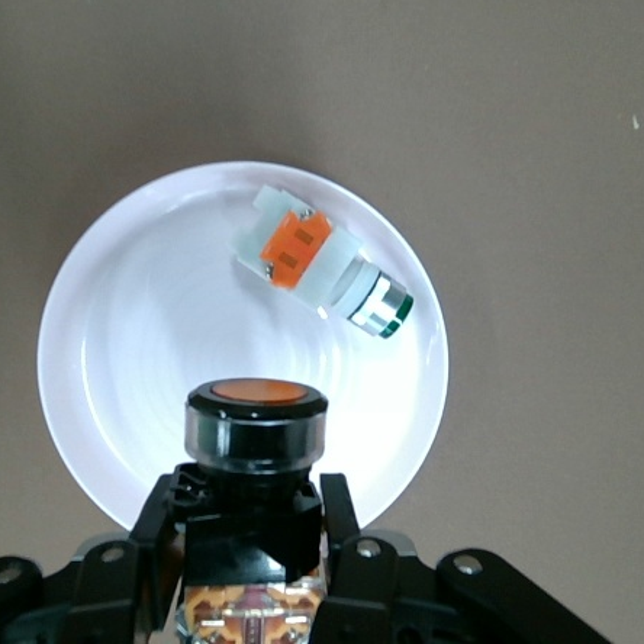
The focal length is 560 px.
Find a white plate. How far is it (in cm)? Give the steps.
Pixel: (155, 314)
Edges: (39, 345), (445, 342)
Size in pixels = √((445 − 39)² + (345 − 342)²) = 406 px
Physical size ≈ 18.3 cm
Distance from the camera = focal length × physical size / size in pixels = 560 × 18.3 / 406 = 25.2 cm
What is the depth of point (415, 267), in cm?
25.1
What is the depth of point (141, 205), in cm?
24.7
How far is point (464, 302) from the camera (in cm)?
27.0
